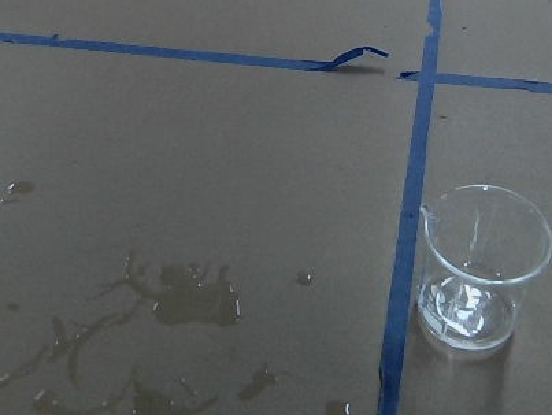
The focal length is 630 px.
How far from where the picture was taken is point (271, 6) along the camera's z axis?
1.526 ft

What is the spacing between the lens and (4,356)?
0.297m

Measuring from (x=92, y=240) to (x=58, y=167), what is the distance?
62 mm

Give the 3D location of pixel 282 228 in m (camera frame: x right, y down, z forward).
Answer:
(0.004, 0.011, 0.332)

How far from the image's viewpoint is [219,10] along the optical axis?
467 mm

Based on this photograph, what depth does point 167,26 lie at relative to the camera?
1.499 ft

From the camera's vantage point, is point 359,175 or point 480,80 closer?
point 359,175

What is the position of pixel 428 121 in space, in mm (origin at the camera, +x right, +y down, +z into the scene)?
(92, -52, 375)

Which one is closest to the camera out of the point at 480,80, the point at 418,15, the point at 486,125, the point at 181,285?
the point at 181,285

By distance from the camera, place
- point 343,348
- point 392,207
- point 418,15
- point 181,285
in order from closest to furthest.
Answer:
point 343,348, point 181,285, point 392,207, point 418,15

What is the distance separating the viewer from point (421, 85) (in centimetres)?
39.7

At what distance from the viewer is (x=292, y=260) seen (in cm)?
31.8

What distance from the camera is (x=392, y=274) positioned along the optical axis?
309 millimetres

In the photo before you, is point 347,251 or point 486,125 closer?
point 347,251

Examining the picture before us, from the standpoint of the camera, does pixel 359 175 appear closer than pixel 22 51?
Yes

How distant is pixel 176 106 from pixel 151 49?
0.065m

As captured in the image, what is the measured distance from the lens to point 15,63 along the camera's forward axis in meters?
0.441

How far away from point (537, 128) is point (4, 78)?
13.58 inches

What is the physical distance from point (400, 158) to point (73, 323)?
0.192m

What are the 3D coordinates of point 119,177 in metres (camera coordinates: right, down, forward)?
(-0.088, -0.017, 0.363)

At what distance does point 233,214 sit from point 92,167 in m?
0.092

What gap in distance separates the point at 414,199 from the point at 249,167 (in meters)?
0.094

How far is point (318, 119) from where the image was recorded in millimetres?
383
